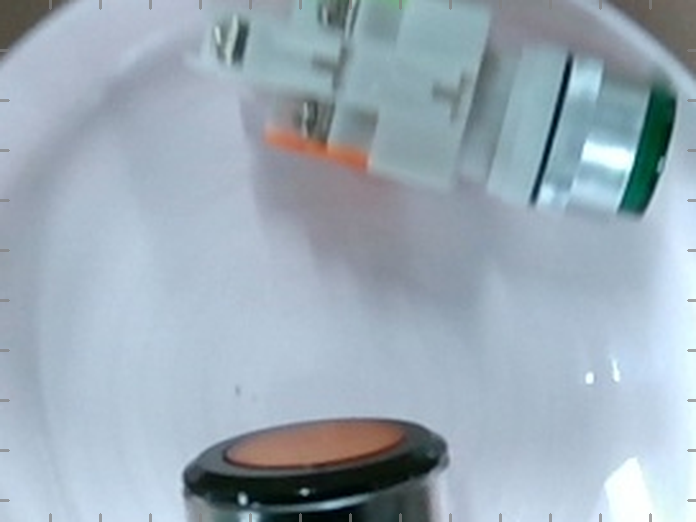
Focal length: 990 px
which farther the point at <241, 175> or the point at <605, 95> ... the point at <241, 175>
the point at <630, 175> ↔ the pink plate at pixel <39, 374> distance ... 13 cm
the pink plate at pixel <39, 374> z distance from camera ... 22 cm
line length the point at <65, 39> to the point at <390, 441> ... 10 cm
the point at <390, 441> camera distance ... 14 cm
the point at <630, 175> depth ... 17 cm
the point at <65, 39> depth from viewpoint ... 20 cm
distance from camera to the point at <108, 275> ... 21 cm
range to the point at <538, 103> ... 17 cm
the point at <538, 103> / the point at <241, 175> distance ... 7 cm
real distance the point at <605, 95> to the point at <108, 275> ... 11 cm
